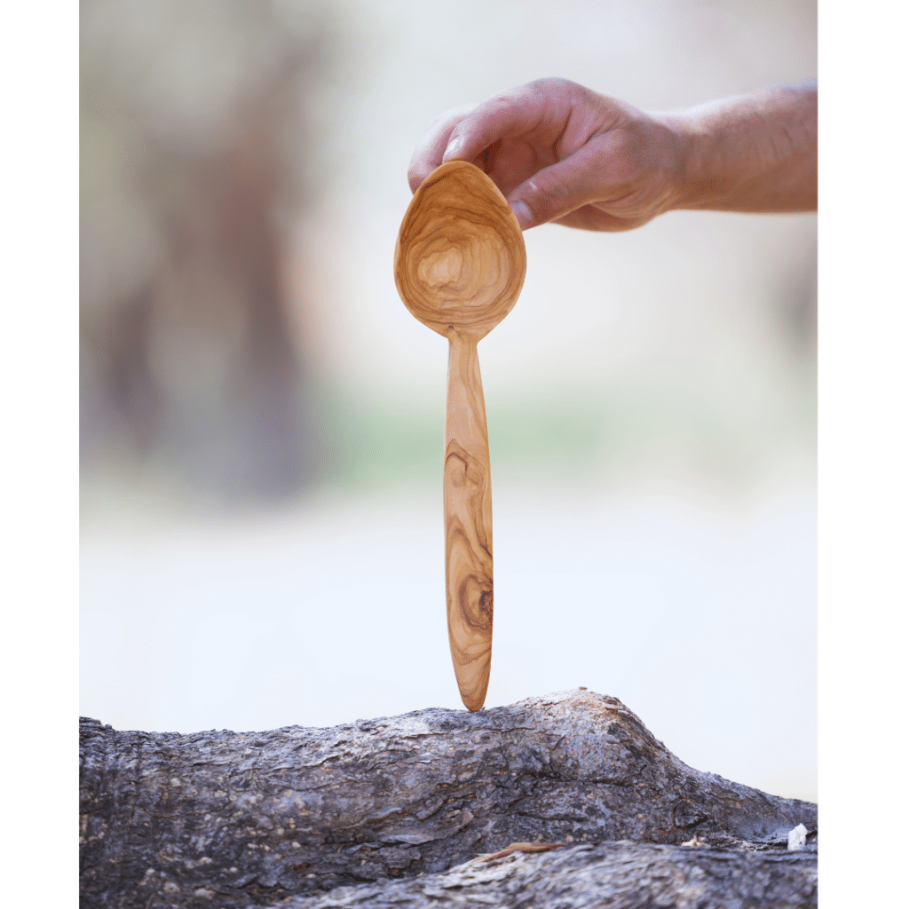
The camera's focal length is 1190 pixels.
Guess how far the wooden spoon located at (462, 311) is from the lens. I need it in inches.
29.1 in
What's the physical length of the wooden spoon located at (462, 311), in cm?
33.0 cm
